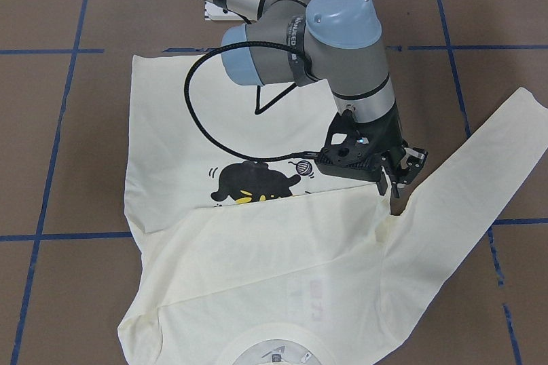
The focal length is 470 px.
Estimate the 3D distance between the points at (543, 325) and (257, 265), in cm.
49.0
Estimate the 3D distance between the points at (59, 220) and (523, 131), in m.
0.893
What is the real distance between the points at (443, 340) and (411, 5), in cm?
72.1
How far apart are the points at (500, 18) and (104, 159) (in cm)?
90.3
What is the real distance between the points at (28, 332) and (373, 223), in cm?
59.0
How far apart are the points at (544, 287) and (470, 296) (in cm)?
13.1
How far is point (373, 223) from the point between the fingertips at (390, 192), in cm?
10.3
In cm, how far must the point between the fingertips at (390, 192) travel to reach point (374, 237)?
12.8
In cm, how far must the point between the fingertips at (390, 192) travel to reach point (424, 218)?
14.8
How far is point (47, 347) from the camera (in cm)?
73.4
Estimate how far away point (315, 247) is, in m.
0.817
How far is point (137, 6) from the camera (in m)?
1.024
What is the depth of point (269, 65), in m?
0.548
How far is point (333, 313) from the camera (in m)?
0.774
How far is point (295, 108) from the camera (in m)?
0.936
